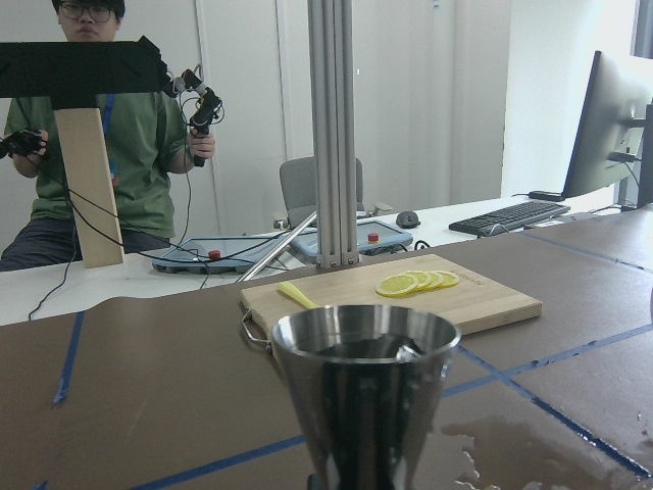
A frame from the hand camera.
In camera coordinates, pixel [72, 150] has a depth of 1.15 m.
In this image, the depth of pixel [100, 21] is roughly 1.42 m.
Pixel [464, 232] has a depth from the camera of 1.35 m.
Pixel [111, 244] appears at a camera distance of 1.22 m.
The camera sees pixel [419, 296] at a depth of 0.62 m.
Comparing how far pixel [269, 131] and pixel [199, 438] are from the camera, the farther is pixel [269, 131].
